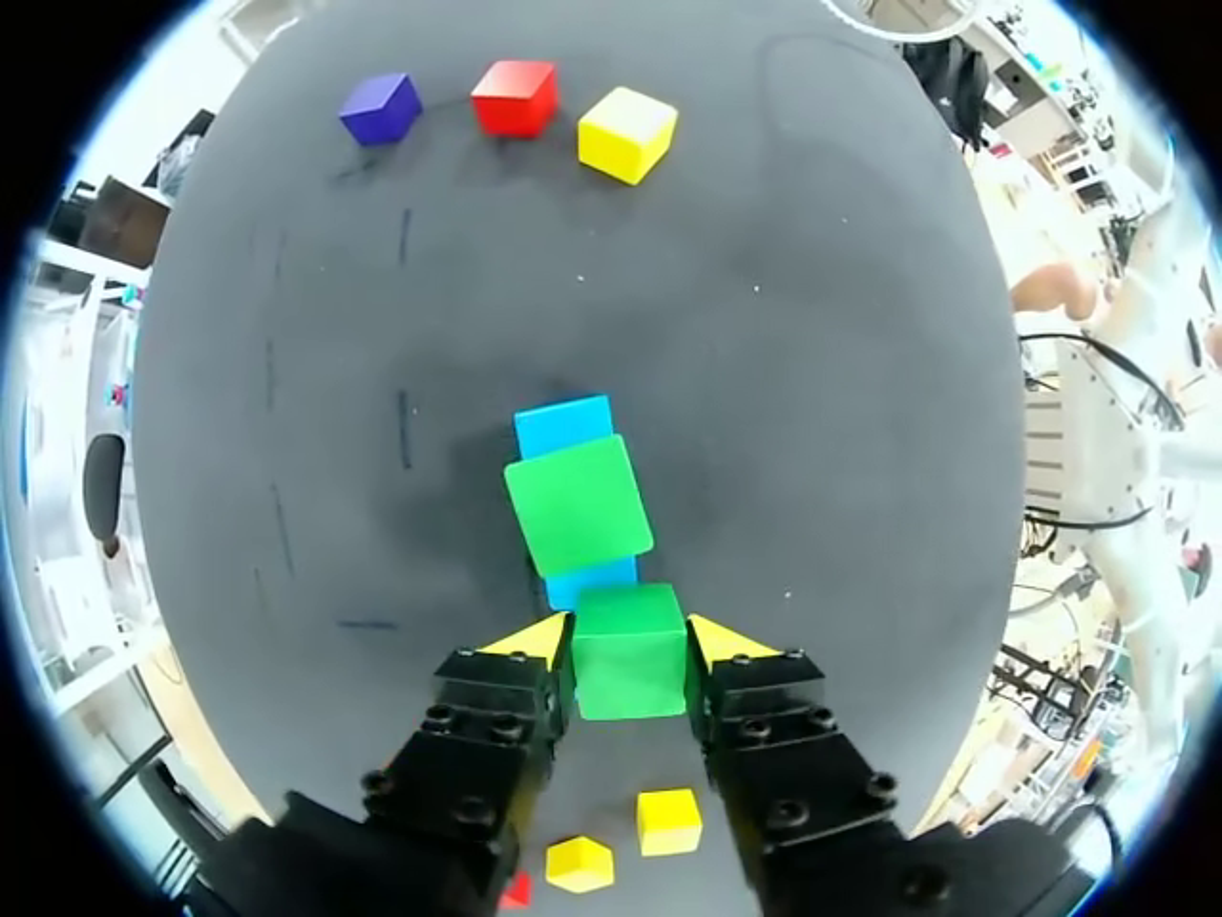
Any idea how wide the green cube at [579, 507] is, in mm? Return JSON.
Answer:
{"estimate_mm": 29}
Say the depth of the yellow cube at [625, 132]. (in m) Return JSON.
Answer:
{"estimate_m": 0.116}
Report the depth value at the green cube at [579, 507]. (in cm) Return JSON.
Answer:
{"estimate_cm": 9.6}
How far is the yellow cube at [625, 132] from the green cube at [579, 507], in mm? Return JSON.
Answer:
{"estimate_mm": 141}
